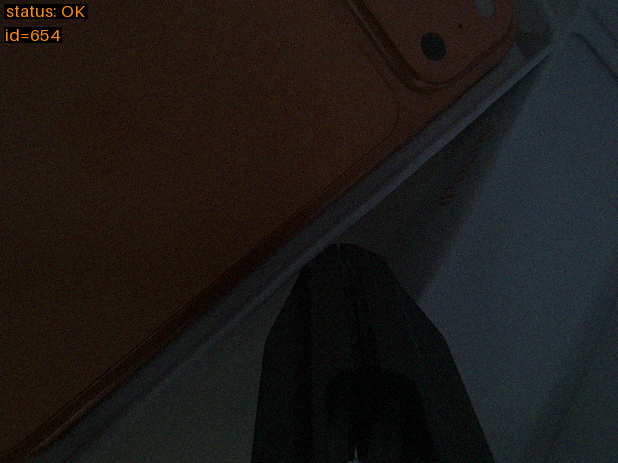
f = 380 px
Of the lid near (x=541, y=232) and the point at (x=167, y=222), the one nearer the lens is the point at (x=167, y=222).
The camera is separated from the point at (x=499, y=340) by 11.0 centimetres.
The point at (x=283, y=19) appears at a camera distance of 9.3 centimetres.
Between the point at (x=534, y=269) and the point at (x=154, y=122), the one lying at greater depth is the point at (x=534, y=269).
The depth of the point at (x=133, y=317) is 7.9 centimetres.
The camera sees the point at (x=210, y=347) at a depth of 8.2 centimetres.
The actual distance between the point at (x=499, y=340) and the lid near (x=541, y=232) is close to 3.5 centimetres.
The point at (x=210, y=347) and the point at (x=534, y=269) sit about 9.6 centimetres from each other.
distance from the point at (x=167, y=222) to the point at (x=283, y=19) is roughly 5.7 centimetres
